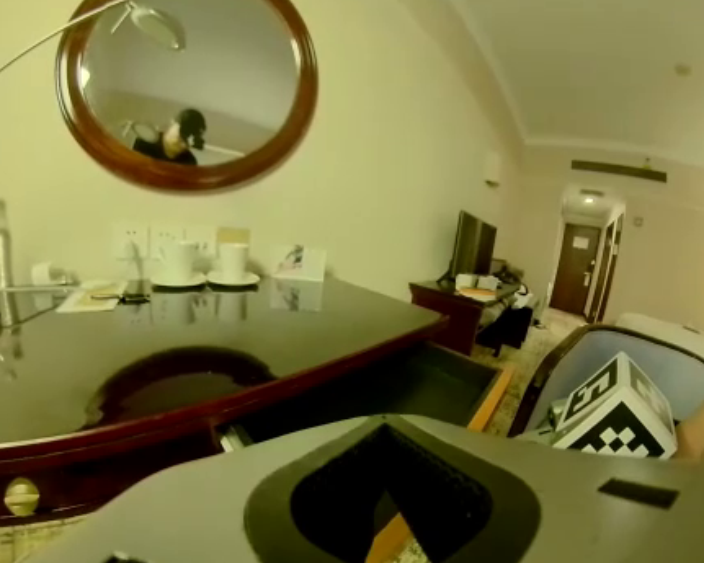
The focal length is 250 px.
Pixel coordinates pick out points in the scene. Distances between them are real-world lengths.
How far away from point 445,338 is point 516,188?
281.7 centimetres

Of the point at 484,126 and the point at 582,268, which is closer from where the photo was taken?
the point at 484,126

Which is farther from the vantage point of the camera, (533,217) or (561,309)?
(561,309)

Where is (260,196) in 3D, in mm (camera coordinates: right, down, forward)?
(-295, -272, 765)

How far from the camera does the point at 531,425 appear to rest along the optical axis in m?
0.61

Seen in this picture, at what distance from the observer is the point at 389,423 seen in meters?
0.10

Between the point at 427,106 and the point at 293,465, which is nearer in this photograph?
the point at 293,465

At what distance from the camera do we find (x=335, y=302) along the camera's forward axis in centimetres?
62.1

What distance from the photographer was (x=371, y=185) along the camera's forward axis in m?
1.07

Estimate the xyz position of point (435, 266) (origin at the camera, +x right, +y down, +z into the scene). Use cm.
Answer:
(56.1, -10.3, 161.3)

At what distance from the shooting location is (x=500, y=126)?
209.9 cm

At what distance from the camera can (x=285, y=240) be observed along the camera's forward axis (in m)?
0.86

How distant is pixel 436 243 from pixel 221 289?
4.429ft

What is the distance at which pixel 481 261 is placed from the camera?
1.73 metres

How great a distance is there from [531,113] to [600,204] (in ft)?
6.76

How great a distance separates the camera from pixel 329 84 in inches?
32.16

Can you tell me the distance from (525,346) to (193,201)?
10.105ft

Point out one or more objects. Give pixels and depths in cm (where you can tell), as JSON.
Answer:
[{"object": "oval mirror", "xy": [187, 72]}, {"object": "drawer", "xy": [428, 385], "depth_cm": 44.2}]
